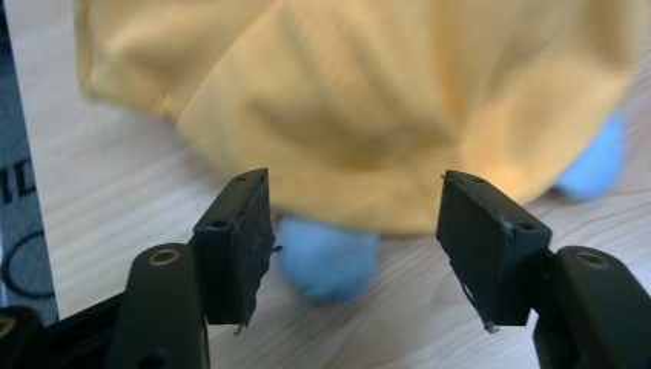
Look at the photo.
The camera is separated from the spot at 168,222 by 0.165 m.
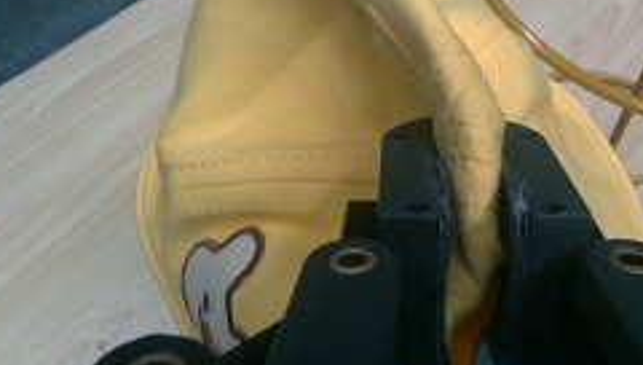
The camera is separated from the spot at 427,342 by 0.081 m.
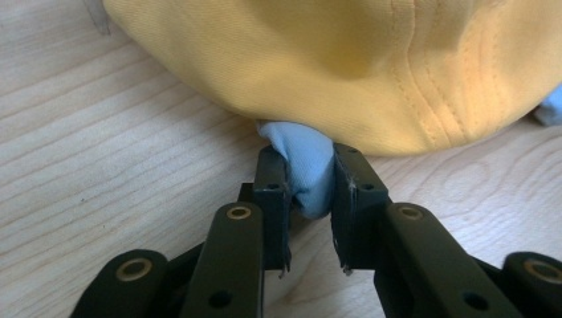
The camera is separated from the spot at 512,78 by 0.111 m.
